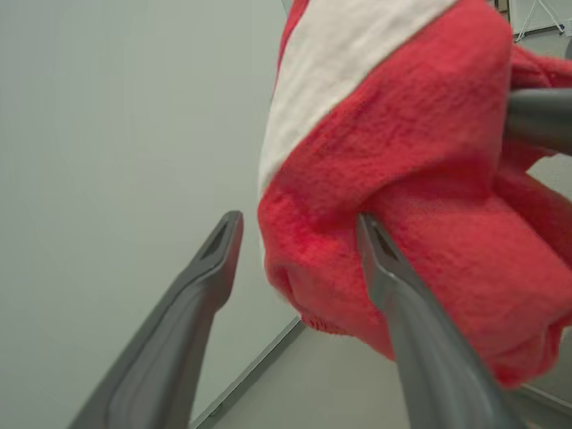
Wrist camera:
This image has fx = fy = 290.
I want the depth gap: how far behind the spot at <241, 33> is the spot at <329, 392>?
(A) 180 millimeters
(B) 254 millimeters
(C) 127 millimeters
(C) 127 millimeters
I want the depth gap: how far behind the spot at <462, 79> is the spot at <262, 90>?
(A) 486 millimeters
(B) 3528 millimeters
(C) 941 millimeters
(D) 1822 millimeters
(A) 486 millimeters
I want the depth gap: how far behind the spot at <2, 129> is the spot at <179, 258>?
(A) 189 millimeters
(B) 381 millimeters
(A) 189 millimeters
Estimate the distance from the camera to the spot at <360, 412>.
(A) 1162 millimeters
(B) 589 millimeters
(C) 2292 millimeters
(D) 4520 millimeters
(B) 589 millimeters
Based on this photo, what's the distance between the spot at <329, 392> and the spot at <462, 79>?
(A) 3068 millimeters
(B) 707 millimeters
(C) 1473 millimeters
(B) 707 millimeters
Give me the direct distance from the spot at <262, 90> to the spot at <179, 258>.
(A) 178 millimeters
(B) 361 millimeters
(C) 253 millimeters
(B) 361 millimeters
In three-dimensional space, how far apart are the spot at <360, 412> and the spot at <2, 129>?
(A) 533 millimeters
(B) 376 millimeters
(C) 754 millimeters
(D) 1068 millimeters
(C) 754 millimeters
